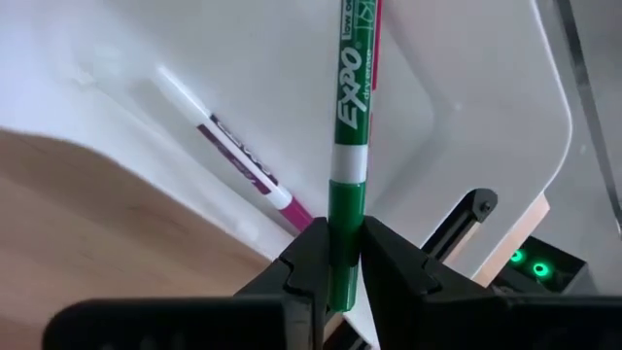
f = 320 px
Gripper should back off from the green marker near column 347, row 146. Down or up in the image?
A. down B. up
Answer: A
camera-relative depth of the purple-and-white marker near column 244, row 160 versus the green marker near column 347, row 146: closer or farther?
A. closer B. farther
Answer: B
To bring the purple-and-white marker near column 244, row 160 to the green marker near column 347, row 146, is the motion to the right or to the left in the image?
A. left B. right
Answer: B
